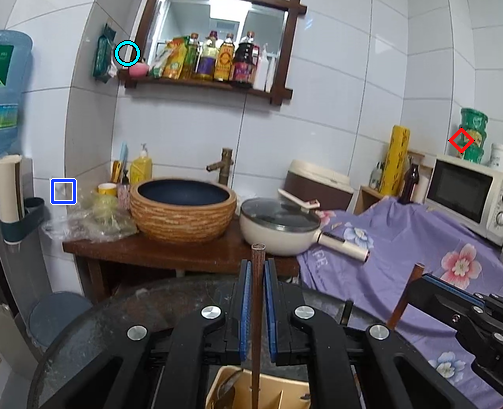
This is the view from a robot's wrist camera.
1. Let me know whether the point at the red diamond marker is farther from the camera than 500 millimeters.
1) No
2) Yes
2
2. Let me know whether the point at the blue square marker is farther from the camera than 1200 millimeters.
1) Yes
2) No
2
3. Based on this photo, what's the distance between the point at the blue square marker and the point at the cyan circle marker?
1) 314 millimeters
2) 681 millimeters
2
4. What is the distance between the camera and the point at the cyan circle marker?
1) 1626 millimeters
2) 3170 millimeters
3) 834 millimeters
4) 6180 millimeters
3
